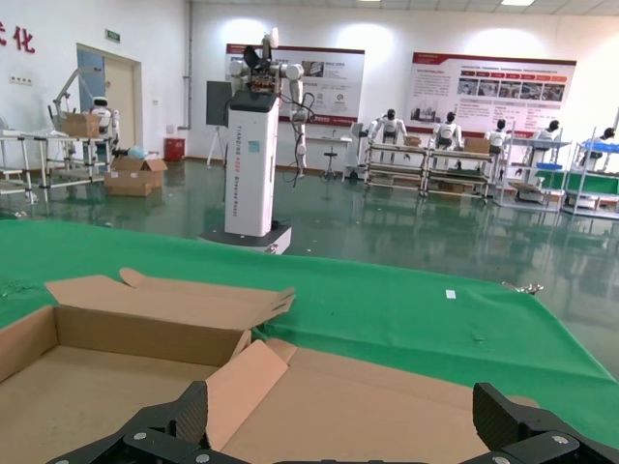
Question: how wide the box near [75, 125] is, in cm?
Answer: 29.4 centimeters

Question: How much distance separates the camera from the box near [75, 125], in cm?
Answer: 467.2 centimeters

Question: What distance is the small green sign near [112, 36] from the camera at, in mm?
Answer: 5620 millimeters

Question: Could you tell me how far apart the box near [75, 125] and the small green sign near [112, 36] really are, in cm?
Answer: 187.1 centimeters

